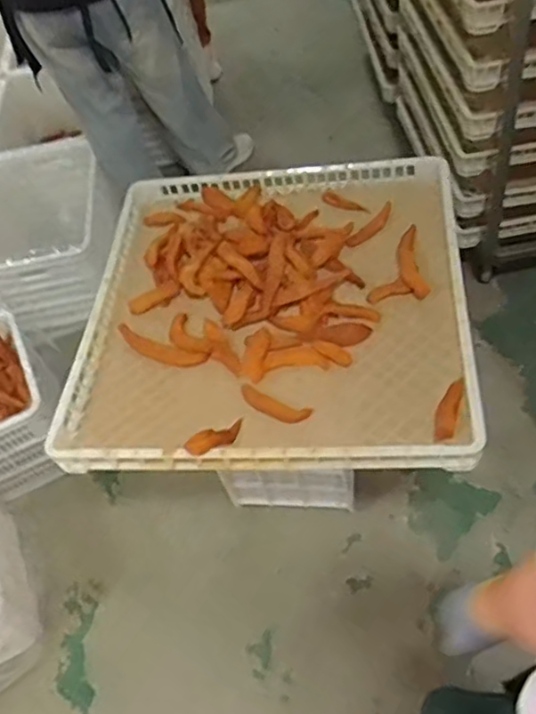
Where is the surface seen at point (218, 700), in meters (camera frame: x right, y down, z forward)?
(-0.097, 0.680, 1.359)

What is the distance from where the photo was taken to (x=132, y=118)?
2.094 m

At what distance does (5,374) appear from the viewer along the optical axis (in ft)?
5.356

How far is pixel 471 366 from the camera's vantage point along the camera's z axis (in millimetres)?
1040

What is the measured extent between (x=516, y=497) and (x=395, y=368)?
22.91 inches

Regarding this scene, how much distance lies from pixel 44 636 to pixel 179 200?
3.235 ft

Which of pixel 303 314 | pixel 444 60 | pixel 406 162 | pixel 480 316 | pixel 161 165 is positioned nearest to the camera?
pixel 303 314

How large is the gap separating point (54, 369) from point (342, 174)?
92.4 centimetres

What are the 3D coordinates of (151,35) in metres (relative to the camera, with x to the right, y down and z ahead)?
(-0.308, -0.855, 1.742)

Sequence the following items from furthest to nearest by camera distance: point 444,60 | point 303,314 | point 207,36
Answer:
point 207,36, point 444,60, point 303,314

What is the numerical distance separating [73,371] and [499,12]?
1027 mm

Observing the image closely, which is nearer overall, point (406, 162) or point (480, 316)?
point (406, 162)

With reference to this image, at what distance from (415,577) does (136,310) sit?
0.804m

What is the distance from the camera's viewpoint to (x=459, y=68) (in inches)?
54.85

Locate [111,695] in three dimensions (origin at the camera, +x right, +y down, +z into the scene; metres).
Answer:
(-0.318, 0.690, 1.403)

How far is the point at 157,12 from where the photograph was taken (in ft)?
5.700

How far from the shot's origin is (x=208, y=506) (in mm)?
1612

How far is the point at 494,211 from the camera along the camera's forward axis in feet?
5.434

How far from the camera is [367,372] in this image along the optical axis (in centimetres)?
110.8

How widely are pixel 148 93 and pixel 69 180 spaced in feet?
1.178

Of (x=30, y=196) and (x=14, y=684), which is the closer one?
(x=14, y=684)

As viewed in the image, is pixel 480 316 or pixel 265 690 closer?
pixel 265 690

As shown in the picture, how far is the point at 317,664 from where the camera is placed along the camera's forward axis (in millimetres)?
1364
